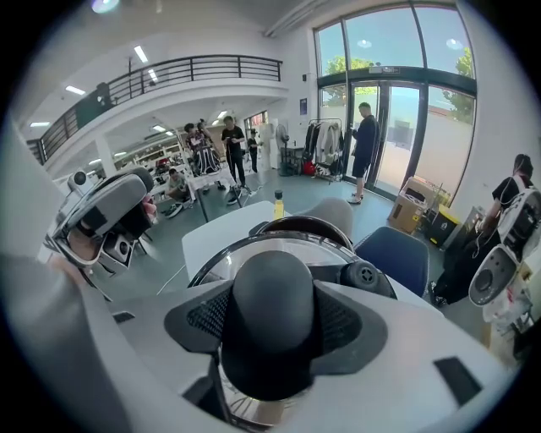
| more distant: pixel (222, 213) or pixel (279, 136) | pixel (279, 136) |
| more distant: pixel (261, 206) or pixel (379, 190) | pixel (379, 190) |
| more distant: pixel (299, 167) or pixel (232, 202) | pixel (299, 167) |
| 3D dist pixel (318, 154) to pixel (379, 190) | 215 centimeters |
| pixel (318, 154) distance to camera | 372 centimeters |
